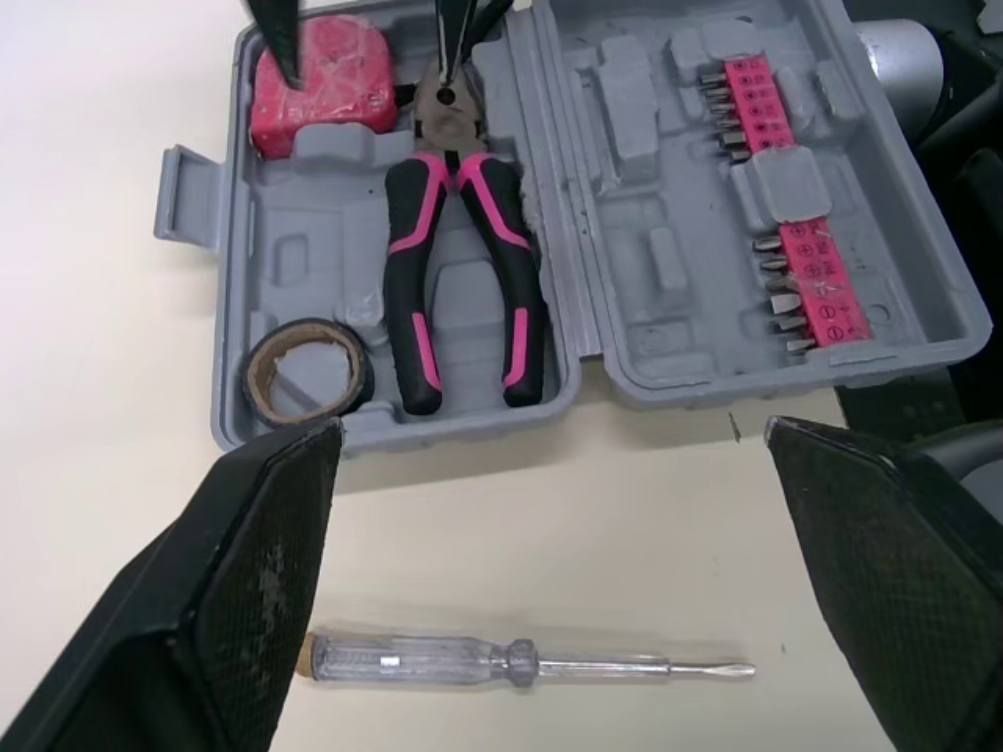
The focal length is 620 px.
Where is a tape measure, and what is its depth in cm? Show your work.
Position in the image: (322, 79)
Endpoints: (253, 99), (390, 64)
Apparent span = √((390 − 253)² + (99 − 64)²) = 141 px
Real span ≈ 5.8 cm
Distance from the camera = focal length × real span ÷ apparent span = 620 × 5.8 ÷ 141 = 25.5 cm
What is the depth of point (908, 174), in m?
0.209
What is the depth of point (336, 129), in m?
0.244
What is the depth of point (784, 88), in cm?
23.3
